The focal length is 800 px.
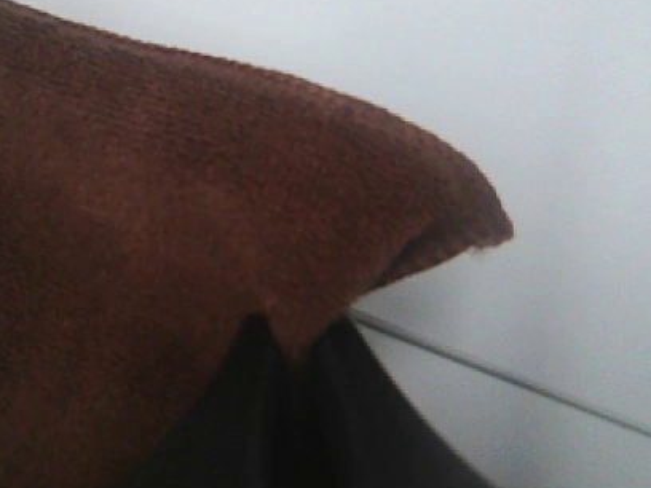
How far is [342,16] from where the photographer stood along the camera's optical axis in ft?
0.734

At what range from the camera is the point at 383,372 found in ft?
0.328

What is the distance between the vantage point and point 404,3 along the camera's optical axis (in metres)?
0.231

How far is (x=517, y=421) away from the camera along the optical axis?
0.636 ft

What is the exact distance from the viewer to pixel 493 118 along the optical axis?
222 mm

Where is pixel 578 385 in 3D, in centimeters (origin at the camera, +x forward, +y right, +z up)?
(19.9, 6.0, -3.3)

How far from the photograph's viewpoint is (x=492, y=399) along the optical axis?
19.3 centimetres

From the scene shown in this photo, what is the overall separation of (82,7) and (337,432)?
15.7 cm

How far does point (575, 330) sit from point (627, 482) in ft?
0.115

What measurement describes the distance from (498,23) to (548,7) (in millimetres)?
20

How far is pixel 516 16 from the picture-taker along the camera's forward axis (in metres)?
0.239

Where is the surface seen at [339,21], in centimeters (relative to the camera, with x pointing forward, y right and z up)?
(22.3, 0.4, 6.3)

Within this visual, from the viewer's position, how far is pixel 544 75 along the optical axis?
23.2cm

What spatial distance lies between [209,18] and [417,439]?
0.157 m

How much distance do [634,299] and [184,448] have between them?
157 mm

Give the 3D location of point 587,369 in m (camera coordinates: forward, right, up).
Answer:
(0.200, 0.063, -0.030)

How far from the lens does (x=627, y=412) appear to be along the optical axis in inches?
7.83
